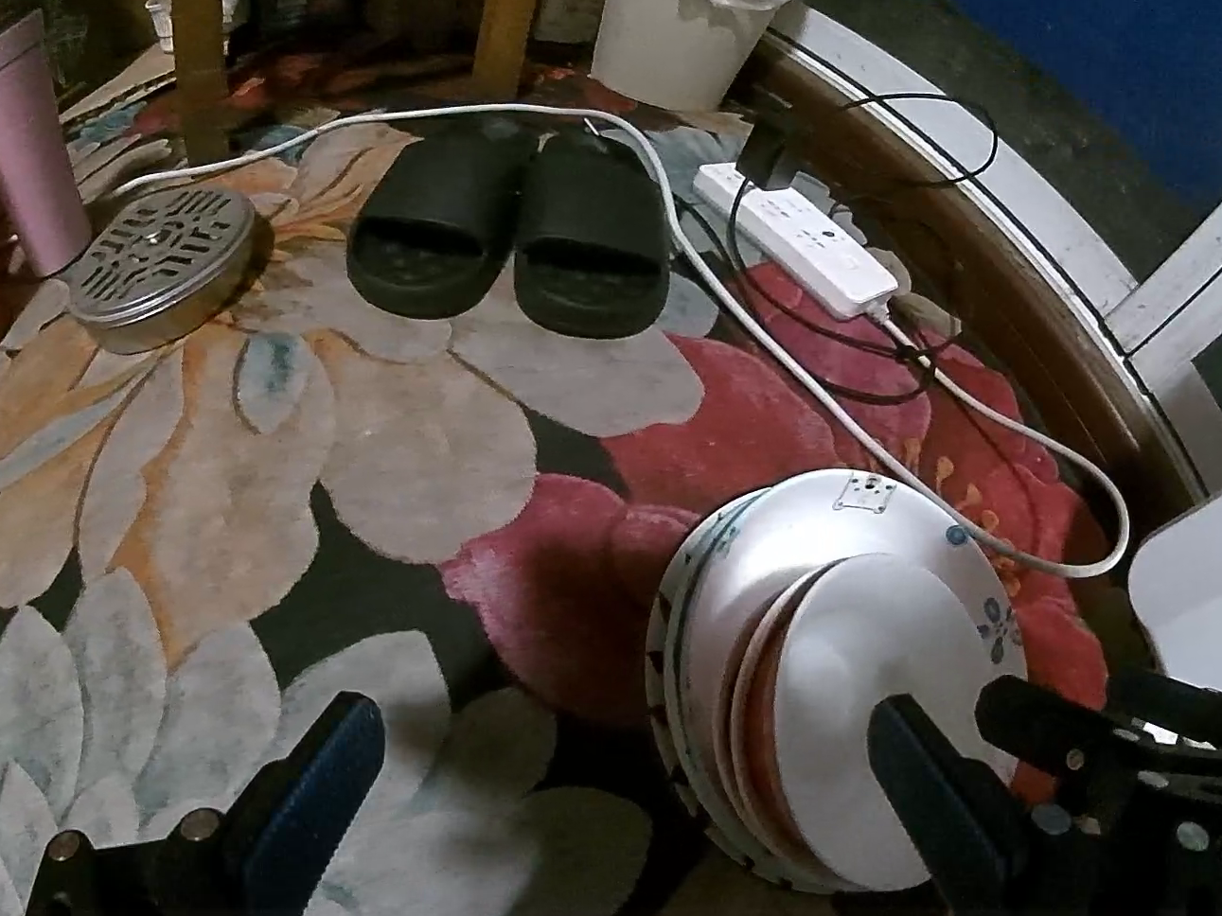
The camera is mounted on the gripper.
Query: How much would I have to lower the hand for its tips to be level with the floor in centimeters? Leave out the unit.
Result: 11.7
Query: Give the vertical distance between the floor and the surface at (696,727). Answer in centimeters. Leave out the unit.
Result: 5.1
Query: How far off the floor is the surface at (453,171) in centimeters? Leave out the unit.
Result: 5.1
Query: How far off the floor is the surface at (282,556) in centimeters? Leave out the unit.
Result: 0.0
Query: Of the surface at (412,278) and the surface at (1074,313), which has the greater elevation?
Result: surface at (1074,313)
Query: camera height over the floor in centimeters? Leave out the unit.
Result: 24.5
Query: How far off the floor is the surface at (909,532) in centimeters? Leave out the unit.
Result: 4.9
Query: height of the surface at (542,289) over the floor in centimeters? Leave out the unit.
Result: 2.3
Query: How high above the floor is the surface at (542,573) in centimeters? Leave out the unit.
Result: 0.0
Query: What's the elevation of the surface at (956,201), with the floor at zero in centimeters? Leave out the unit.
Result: 8.3
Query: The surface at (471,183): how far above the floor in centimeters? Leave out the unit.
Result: 4.9
